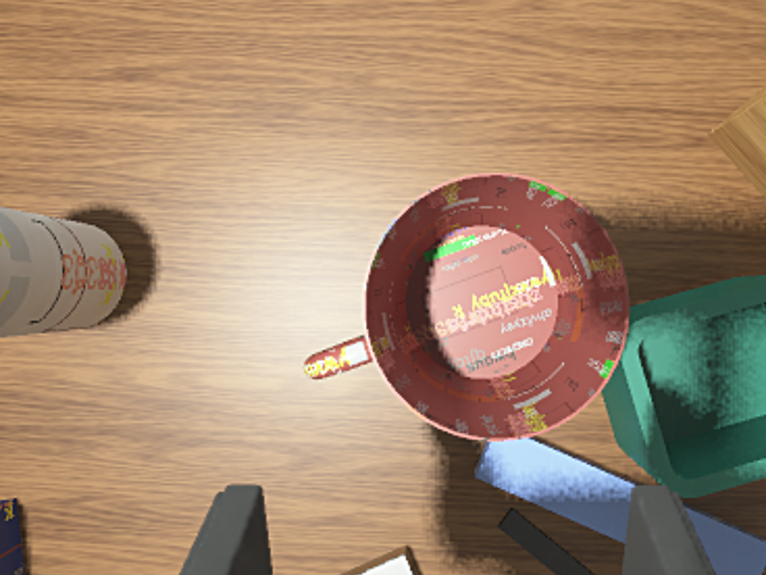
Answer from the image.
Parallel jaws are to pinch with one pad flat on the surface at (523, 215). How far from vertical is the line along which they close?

84 deg

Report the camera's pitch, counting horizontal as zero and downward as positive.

85 deg

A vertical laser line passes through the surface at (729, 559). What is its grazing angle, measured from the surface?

90 deg

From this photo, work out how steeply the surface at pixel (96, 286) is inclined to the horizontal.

90 deg

